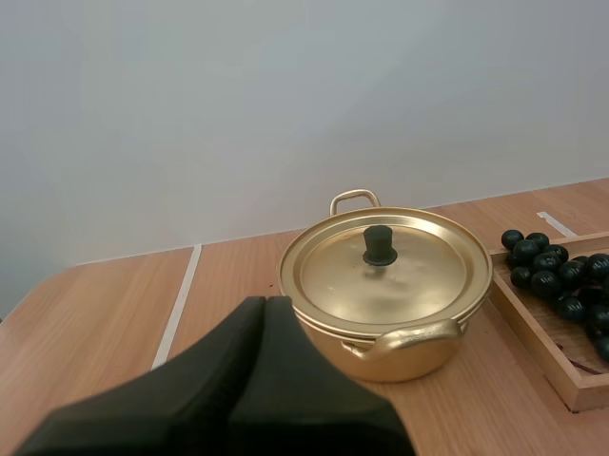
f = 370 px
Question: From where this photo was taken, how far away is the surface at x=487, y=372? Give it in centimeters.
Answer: 28.3 centimeters

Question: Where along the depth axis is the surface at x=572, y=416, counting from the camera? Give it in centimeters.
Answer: 24.5 centimeters

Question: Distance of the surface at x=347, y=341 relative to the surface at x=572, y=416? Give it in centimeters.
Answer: 15.9 centimeters

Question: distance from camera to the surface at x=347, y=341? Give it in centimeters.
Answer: 24.7 centimeters

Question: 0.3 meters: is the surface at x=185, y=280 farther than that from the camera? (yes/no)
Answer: yes

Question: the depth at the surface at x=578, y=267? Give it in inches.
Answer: 11.5 inches

